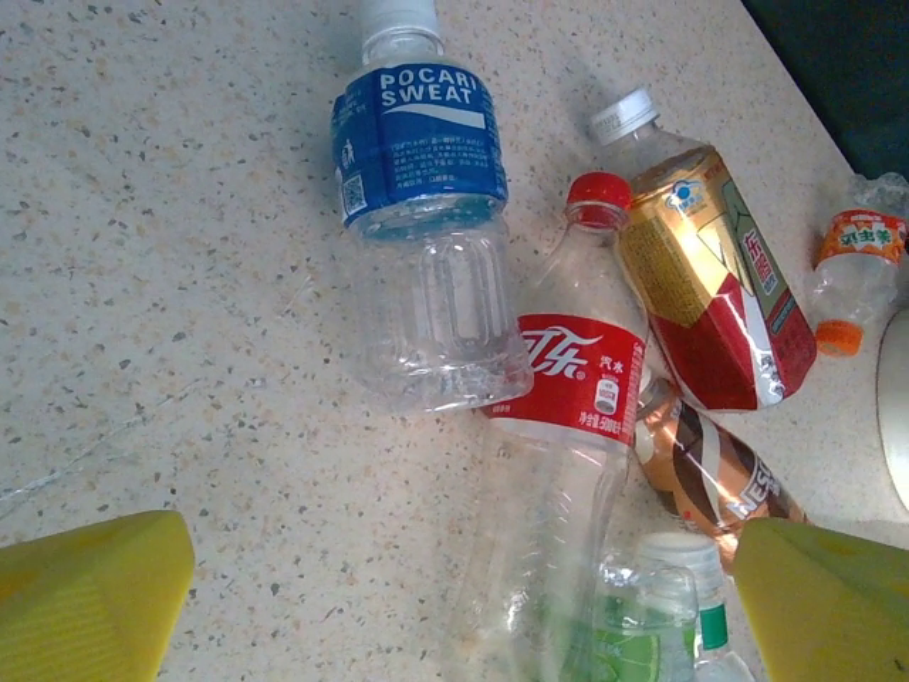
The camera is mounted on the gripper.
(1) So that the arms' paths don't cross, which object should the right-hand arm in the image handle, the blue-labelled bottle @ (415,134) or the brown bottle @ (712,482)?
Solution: the brown bottle
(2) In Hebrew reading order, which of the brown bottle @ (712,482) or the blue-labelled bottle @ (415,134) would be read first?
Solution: the brown bottle
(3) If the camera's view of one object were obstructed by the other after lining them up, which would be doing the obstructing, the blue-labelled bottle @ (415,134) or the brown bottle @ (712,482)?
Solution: the blue-labelled bottle
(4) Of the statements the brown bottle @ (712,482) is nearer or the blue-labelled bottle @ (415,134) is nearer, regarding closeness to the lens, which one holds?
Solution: the blue-labelled bottle is nearer
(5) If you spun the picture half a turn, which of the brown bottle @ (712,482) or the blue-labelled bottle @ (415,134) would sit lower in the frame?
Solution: the blue-labelled bottle
